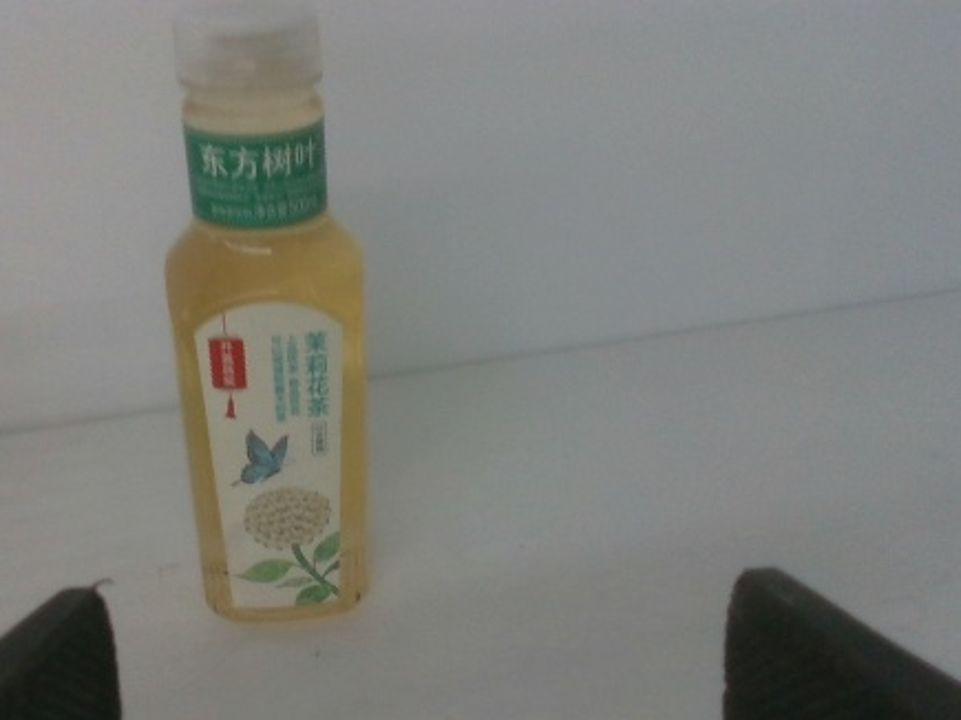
Query: how far forward along the gripper's axis is the bottle near x=263, y=268 relative to the finger tips
Result: 18.7 centimetres.
Query: how far forward along the gripper's axis is the green label near x=255, y=173 relative to the finger tips
Result: 18.7 centimetres.
Query: To line the hand up with the green label near x=255, y=173, how far left or right, and how far up or down?
Result: 4.1 centimetres to the left and 3.0 centimetres up should do it.
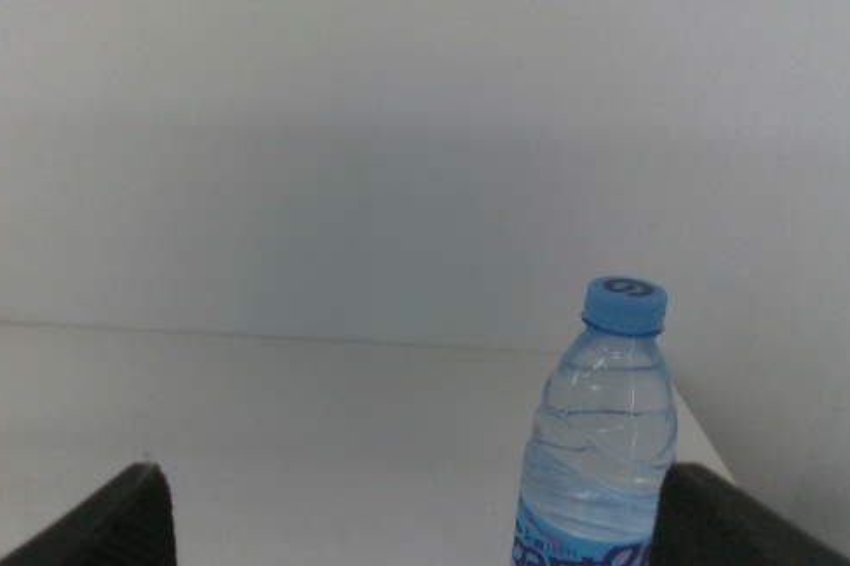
Query: how far forward along the gripper's axis is the bottle near x=600, y=453 relative to the finger tips
Result: 18.6 centimetres.
Query: how far forward along the gripper's axis is the blue cap near x=626, y=302 relative to the finger tips
Result: 19.2 centimetres.
